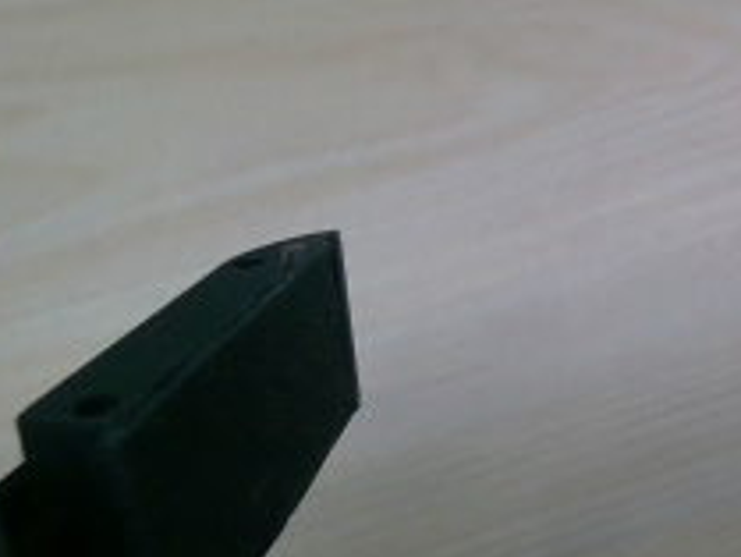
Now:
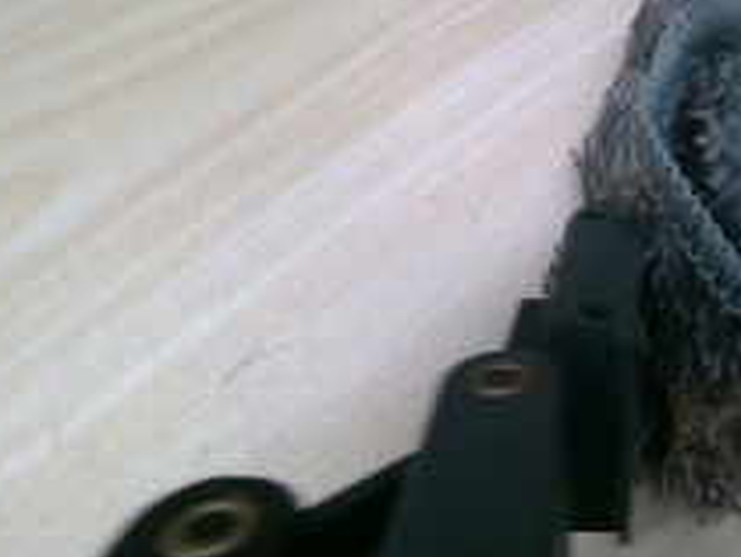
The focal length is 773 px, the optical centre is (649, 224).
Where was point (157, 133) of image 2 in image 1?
out of view
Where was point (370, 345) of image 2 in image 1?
out of view
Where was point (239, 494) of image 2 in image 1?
on the gripper
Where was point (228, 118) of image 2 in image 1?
out of view
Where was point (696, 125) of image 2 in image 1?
out of view
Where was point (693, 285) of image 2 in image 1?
out of view
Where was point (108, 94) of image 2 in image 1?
out of view
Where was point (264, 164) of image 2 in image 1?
out of view
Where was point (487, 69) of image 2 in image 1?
out of view
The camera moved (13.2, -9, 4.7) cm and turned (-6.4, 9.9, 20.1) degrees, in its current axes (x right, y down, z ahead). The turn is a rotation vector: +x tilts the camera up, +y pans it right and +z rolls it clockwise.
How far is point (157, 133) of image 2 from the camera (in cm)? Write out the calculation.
In image 1: out of view, so can't triangulate
Depth by eye ≈ 16.0 cm
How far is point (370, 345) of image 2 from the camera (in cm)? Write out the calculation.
In image 1: out of view, so can't triangulate
Depth by eye ≈ 14.3 cm
